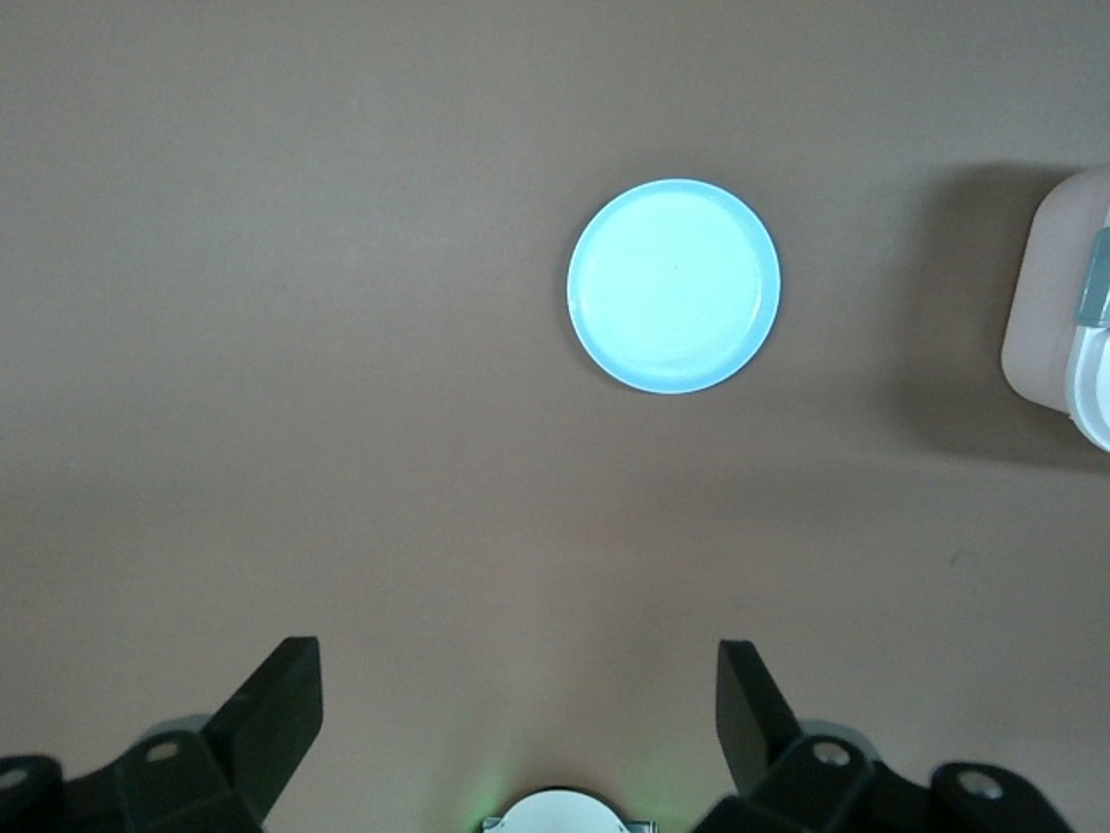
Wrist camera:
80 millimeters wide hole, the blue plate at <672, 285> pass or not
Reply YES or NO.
NO
